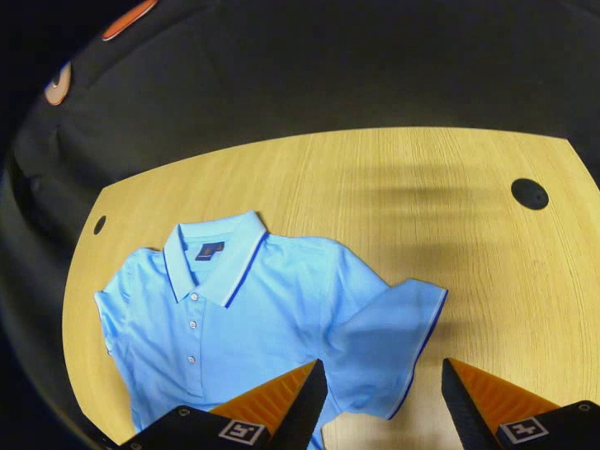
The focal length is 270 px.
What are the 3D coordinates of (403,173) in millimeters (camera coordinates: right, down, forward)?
(121, -72, 297)

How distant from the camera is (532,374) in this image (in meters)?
0.13

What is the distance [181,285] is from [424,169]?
0.34 m

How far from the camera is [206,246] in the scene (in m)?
0.33

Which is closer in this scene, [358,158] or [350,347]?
[350,347]

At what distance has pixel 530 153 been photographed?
254 mm

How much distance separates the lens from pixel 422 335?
0.18 meters

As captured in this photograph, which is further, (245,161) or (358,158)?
(245,161)

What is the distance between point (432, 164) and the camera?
29.2cm

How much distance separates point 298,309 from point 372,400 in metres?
0.12

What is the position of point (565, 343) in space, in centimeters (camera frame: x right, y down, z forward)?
(23.7, 12.4, 12.6)

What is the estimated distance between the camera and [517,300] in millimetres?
173

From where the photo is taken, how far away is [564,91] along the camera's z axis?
15.6 cm

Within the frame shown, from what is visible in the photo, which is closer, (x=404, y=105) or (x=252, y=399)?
(x=252, y=399)

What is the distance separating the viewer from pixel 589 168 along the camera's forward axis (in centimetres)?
22.2

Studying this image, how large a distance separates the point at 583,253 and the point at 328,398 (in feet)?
1.06

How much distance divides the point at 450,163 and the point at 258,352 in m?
0.33
